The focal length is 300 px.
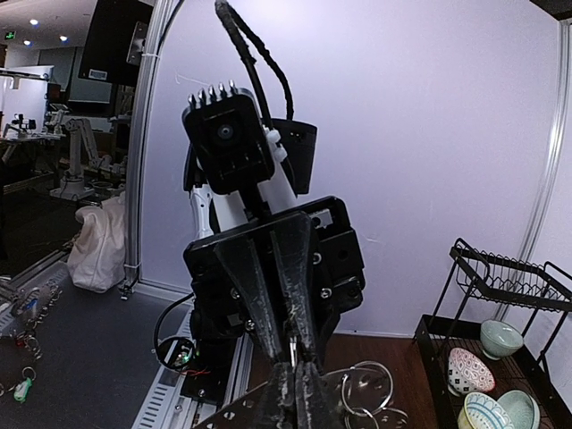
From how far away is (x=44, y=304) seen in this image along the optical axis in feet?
1.55

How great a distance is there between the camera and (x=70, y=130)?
0.97 m

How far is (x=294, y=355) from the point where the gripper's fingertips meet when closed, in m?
0.007

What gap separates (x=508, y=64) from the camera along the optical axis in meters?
0.55

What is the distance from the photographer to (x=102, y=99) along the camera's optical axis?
413.9 centimetres

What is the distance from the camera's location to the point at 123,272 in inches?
25.25

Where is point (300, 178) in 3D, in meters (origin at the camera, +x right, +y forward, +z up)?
(0.009, 0.239, 0.026)

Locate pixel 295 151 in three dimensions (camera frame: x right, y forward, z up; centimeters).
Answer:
(0.4, 23.2, 4.7)

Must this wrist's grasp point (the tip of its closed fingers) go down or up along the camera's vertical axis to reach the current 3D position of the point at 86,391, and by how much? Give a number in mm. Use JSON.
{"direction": "down", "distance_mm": 222}

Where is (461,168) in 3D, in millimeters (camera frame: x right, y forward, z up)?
(399, 622, 100)

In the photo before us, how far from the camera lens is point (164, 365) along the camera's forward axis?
44.5 cm

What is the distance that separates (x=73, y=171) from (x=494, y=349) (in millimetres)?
1513

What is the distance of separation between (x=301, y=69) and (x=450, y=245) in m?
0.54

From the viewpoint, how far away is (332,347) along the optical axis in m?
0.59

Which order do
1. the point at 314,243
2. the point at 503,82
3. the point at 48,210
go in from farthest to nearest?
1. the point at 48,210
2. the point at 503,82
3. the point at 314,243

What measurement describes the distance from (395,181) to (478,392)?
455 mm

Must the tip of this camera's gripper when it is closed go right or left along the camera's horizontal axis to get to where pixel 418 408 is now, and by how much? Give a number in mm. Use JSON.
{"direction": "right", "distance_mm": 231}

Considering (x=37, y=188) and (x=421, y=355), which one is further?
(x=37, y=188)

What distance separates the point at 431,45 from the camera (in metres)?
0.55

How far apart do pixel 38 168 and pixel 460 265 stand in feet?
15.40

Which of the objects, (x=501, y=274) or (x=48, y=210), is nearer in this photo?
(x=501, y=274)

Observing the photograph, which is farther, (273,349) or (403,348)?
(403,348)

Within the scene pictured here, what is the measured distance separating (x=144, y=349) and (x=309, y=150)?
0.47 metres

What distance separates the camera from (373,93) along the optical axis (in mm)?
580

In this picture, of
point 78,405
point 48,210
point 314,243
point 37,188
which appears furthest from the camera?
point 37,188

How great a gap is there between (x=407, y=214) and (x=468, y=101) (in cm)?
30.5

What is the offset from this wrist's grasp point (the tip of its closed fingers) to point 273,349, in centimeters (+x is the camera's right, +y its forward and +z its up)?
(-0.8, 0.7, 0.6)
